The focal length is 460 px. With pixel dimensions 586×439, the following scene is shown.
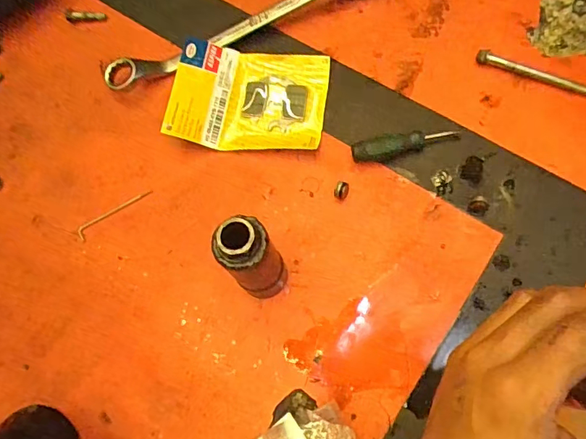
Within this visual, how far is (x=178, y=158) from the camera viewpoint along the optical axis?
0.61 meters

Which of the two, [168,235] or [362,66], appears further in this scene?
[362,66]

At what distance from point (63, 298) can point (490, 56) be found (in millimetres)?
619

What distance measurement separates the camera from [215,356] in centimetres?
52.1

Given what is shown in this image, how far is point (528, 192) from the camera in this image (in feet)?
1.79

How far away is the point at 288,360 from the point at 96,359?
0.725 feet

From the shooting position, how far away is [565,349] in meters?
0.18

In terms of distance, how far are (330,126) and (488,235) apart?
9.40 inches

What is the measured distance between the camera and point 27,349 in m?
0.55

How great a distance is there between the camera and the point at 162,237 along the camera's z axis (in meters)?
0.57

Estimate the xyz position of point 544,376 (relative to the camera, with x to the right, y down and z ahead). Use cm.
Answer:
(10.4, 6.5, 18.4)

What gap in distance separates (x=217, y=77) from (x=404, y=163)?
0.898 feet

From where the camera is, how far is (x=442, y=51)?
62.8 centimetres

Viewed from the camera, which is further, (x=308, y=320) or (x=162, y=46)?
(x=162, y=46)

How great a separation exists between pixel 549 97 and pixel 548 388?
1.704 ft

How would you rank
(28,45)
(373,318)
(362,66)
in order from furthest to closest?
(28,45)
(362,66)
(373,318)

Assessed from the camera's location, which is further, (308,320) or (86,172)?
(86,172)

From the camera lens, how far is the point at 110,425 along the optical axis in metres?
0.51

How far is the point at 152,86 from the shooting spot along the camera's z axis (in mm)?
648

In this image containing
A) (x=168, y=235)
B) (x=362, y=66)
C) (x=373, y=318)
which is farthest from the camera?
(x=362, y=66)

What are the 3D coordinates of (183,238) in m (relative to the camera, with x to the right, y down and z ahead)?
(-0.130, 0.023, 0.568)

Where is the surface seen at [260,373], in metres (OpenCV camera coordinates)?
(-0.034, 0.165, 0.502)

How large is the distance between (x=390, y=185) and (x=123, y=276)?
340mm
